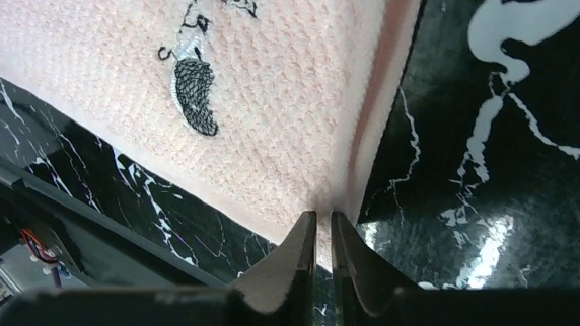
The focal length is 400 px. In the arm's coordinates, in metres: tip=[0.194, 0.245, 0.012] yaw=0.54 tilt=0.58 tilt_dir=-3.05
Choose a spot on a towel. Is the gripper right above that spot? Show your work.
Towel: pixel (233, 54)
Going straight down, the gripper lands at: (323, 221)
Offset right in the picture ≈ -0.033 m
Offset up in the picture ≈ 0.058 m
Picture right, in the arm's axes = (cos(yaw), sin(yaw)) = (cos(0.54), sin(0.54)) = (0.858, 0.514)
Picture up, in the arm's axes = (-sin(yaw), cos(yaw)) = (-0.514, 0.858)
Move = offset right × picture right + offset up × picture up = -0.033 × (0.858, 0.514) + 0.058 × (-0.514, 0.858) = (-0.058, 0.033) m
Target = tip + move = (0.194, 0.245) + (-0.058, 0.033) = (0.136, 0.278) m
Distance to move = √((-0.058)² + 0.033²) = 0.067 m
Lined up (within 0.02 m)? 0.067 ≥ 0.02, so no
